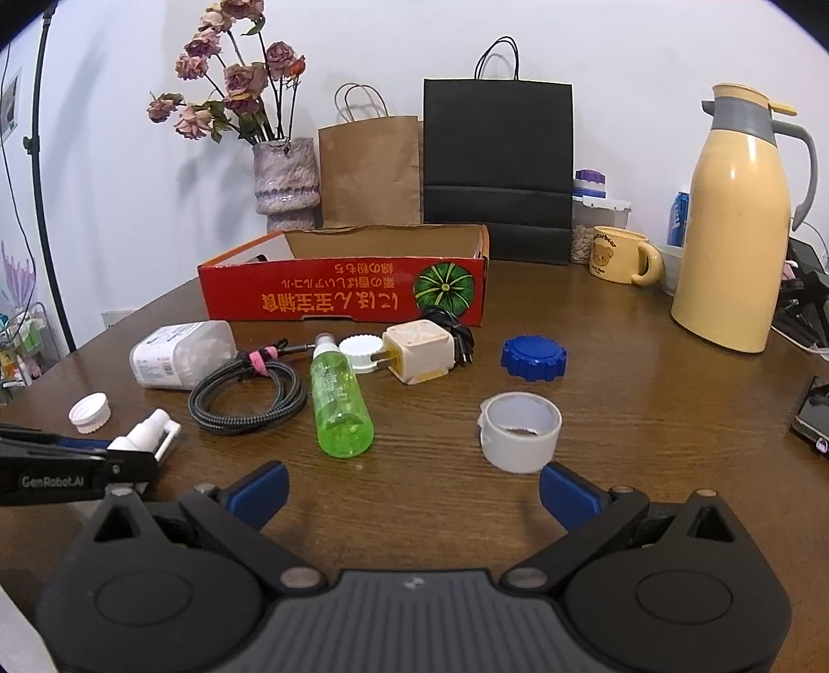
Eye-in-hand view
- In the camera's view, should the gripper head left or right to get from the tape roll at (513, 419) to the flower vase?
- left
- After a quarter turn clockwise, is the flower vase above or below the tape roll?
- above
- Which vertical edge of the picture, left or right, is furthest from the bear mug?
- left
